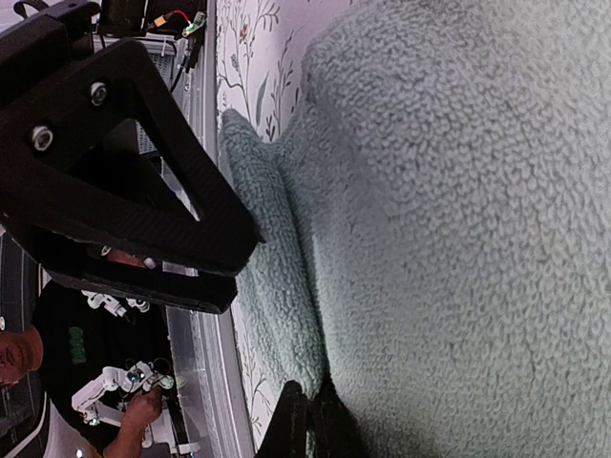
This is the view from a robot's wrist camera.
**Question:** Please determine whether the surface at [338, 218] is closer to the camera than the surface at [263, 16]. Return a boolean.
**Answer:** true

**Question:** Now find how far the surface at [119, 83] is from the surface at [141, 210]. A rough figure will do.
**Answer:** 0.04 m

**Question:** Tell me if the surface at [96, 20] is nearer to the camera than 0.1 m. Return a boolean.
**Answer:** false

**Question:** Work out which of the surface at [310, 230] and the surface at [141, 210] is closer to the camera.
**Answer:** the surface at [141, 210]

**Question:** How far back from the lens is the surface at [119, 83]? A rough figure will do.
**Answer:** 0.08 m

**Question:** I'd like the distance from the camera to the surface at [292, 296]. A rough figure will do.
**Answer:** 0.09 m

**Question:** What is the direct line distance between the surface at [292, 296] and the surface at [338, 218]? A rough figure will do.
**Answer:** 0.03 m

